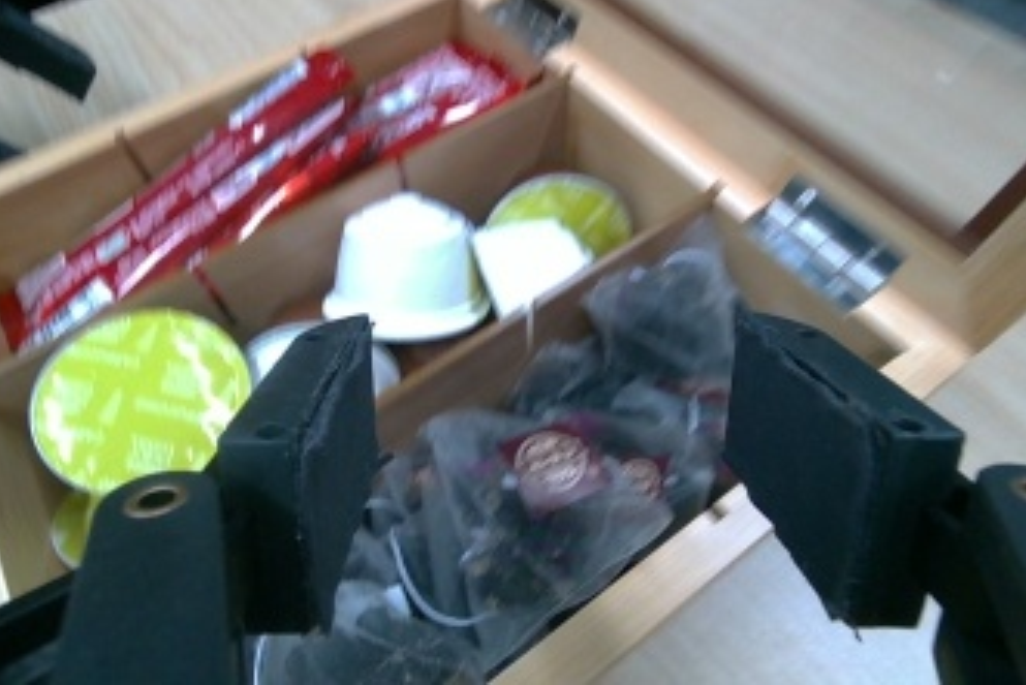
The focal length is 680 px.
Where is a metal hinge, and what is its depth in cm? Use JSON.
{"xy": [816, 243], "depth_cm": 18.9}
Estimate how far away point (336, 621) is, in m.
0.151
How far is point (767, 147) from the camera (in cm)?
19.7
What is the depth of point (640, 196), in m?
0.229
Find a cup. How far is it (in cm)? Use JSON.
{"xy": [407, 274], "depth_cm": 19.6}
